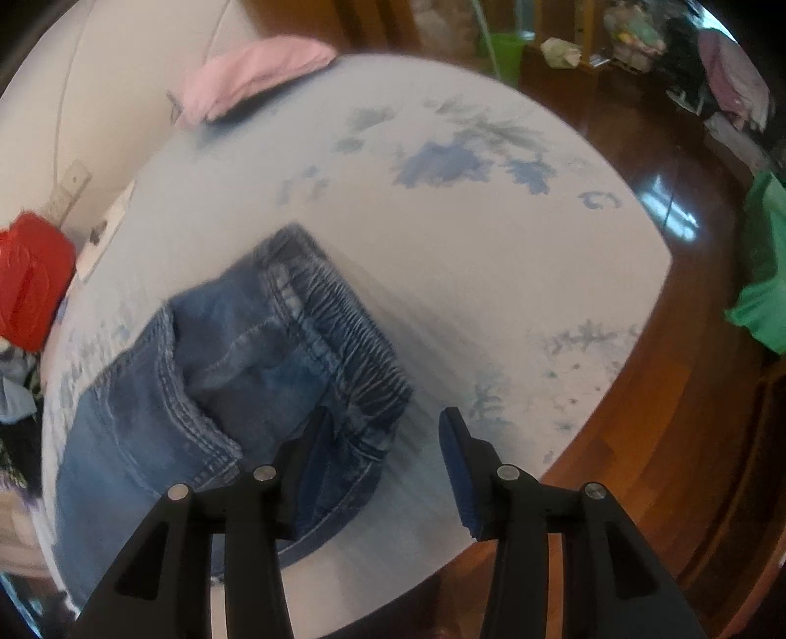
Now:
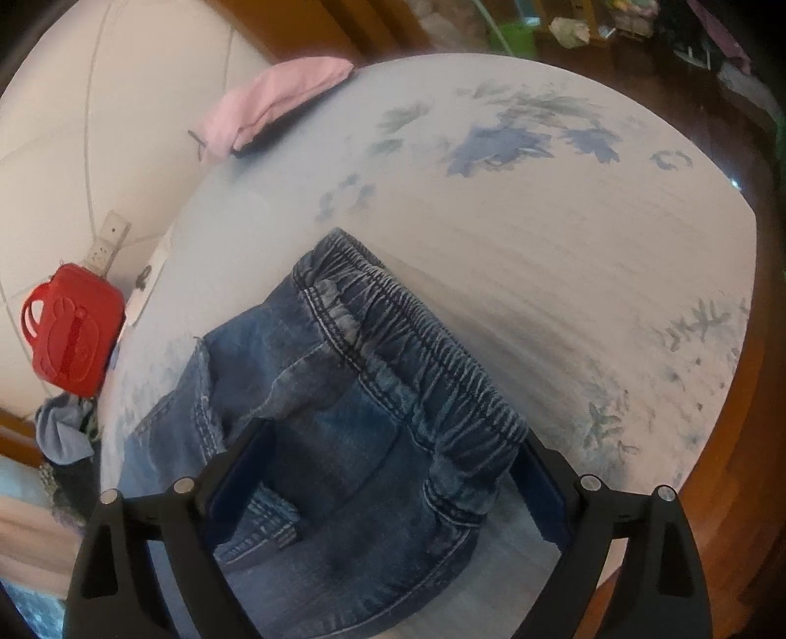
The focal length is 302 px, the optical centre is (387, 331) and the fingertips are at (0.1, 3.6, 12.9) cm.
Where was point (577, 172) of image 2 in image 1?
[506, 200]
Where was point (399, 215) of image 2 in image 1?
[346, 213]
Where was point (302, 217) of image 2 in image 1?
[261, 198]
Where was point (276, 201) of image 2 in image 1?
[241, 179]
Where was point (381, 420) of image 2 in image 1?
[314, 378]
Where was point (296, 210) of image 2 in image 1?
[258, 192]
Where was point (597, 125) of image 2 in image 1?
[539, 158]
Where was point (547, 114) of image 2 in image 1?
[498, 141]
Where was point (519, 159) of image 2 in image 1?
[458, 179]
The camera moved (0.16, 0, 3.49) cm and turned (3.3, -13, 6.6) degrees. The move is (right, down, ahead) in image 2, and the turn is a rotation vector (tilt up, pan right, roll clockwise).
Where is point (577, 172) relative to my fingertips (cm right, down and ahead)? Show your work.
In image 1: (506, 200)
Lens distortion: too large to triangulate
Estimated depth ≈ 13.6 cm
Right of the camera ≈ 11.4 cm
Down from the camera ≈ -9.5 cm
From the fingertips = (right, down, depth) − fingertips = (11.4, -9.5, 13.6) − (0.1, 3.6, 12.9) = (11.3, -13.1, 0.7) cm
Between the fingers? no
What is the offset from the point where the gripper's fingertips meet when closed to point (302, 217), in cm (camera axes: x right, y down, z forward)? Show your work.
In image 1: (261, 198)
Lens distortion: too large to triangulate
Estimated depth ≈ 23.5 cm
Right of the camera ≈ -7.1 cm
Down from the camera ≈ -9.6 cm
From the fingertips = (right, down, depth) − fingertips = (-7.1, -9.6, 23.5) − (0.1, 3.6, 12.9) = (-7.2, -13.2, 10.6) cm
Between the fingers? no
